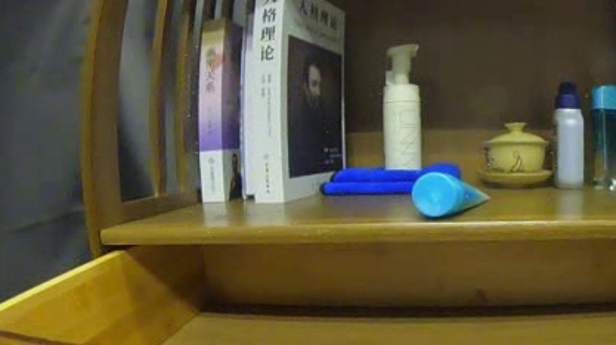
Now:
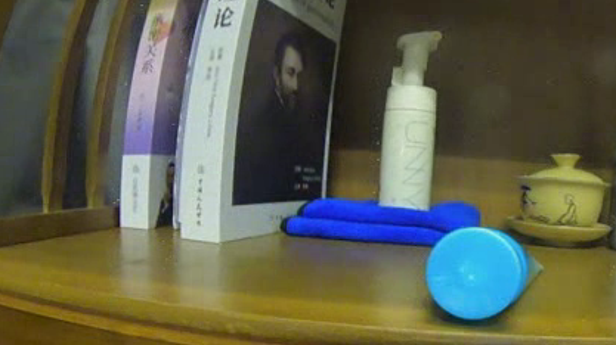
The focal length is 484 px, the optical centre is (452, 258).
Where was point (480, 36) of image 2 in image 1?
[452, 32]
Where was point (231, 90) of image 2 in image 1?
[279, 103]
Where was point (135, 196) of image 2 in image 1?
[212, 180]
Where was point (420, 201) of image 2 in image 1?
[414, 164]
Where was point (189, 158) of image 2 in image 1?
[254, 150]
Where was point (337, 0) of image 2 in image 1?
[339, 23]
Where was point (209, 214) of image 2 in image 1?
[275, 185]
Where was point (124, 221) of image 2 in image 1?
[206, 198]
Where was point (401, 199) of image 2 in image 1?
[401, 164]
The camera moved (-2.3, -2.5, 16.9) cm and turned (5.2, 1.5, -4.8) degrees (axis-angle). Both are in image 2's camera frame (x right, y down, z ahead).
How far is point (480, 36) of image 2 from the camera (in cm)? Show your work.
In image 1: (452, 32)
Lens distortion: too large to triangulate
Depth by eye ≈ 46.7 cm
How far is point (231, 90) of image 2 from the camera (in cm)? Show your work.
In image 1: (279, 103)
Lens distortion: too large to triangulate
Depth by eye ≈ 26.9 cm
